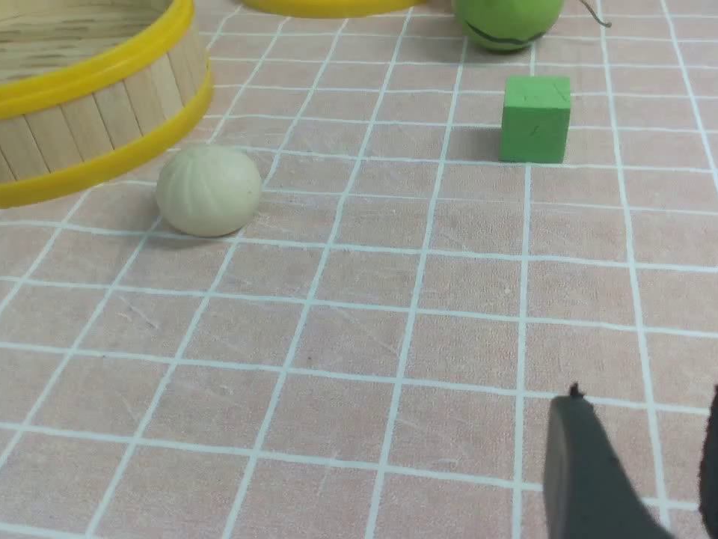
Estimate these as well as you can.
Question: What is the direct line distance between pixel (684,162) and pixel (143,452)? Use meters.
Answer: 0.303 meters

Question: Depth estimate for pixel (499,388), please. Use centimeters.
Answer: 26.5 centimeters

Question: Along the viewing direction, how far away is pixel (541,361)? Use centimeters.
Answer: 27.4 centimeters

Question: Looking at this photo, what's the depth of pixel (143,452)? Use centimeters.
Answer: 26.2 centimeters

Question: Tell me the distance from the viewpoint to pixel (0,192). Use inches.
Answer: 14.9 inches

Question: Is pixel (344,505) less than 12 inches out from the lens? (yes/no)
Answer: yes

